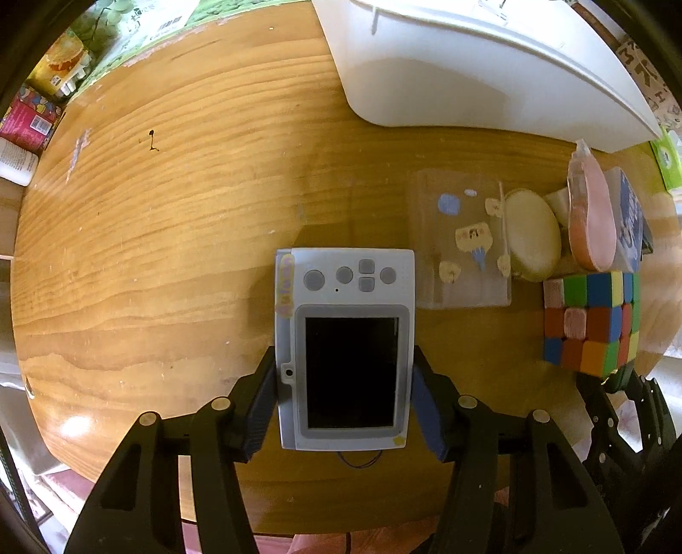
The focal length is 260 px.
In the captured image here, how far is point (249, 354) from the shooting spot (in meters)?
0.12

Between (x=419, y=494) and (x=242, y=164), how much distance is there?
21.2 centimetres

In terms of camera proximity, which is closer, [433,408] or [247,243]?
[433,408]

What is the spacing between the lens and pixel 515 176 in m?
0.12

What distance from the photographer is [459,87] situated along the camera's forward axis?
0.07 m

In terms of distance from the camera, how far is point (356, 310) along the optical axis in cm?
9.5

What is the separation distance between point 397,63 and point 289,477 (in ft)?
0.64

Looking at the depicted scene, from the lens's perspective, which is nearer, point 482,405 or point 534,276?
point 482,405

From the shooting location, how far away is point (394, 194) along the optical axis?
119 mm

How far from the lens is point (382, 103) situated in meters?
0.09

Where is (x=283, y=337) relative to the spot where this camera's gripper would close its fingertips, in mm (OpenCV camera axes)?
(-21, -15, -35)

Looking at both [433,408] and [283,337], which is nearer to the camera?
[433,408]

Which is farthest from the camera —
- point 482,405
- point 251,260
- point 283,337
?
point 251,260

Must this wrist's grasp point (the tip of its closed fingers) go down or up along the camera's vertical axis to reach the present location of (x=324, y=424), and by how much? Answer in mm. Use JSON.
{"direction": "down", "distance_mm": 21}

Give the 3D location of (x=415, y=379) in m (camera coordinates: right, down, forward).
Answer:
(0.029, 0.036, 0.093)

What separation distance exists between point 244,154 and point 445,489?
0.23m

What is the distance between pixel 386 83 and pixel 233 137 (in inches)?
3.36

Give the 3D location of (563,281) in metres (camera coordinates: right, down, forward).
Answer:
(0.118, -0.002, 0.102)

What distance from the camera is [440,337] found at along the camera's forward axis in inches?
4.60

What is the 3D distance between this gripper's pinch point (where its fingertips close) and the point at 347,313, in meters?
0.04

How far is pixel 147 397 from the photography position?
112 mm

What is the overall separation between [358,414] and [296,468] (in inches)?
2.32

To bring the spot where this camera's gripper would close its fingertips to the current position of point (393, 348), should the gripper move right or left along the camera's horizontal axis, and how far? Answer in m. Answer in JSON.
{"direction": "right", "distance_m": 0.020}

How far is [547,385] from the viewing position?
118mm

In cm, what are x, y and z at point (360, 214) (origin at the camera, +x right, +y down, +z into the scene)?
(0.9, -3.3, 11.8)

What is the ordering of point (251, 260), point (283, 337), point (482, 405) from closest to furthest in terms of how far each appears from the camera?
point (482, 405), point (283, 337), point (251, 260)

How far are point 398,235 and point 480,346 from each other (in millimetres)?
70
